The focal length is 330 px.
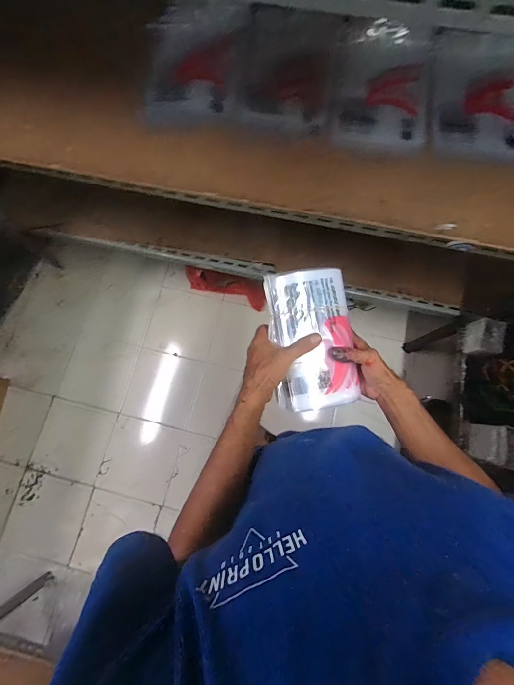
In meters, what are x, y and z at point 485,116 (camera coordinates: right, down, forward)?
(0.498, -0.494, 0.681)

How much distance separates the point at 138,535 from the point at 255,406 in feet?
0.658

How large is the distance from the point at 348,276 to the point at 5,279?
4.761 feet

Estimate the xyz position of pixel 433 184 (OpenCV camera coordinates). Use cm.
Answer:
(37.3, -33.6, 67.0)

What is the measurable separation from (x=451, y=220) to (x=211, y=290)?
1037 millimetres

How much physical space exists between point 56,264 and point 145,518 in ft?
3.827

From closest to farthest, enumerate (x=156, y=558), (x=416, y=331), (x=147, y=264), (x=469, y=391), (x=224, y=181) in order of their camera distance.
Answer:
(x=156, y=558) → (x=224, y=181) → (x=469, y=391) → (x=416, y=331) → (x=147, y=264)

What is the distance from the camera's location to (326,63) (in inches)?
26.98

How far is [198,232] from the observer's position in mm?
1056

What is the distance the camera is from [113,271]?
4.943ft

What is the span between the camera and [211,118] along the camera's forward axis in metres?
0.689

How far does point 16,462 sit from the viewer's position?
1.409m

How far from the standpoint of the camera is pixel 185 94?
72.0 cm

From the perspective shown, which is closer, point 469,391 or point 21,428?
point 469,391

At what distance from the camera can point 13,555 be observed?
4.376ft

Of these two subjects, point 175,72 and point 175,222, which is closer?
point 175,72

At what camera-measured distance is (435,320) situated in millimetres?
1293

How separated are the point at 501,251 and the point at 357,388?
461mm

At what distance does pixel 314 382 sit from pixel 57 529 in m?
1.410

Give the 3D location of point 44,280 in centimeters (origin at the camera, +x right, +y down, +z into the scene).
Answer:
(-98.0, -28.9, 151.3)

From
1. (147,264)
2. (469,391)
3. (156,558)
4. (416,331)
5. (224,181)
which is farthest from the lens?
(147,264)

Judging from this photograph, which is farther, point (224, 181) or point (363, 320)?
point (363, 320)

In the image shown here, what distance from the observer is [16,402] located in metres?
1.439
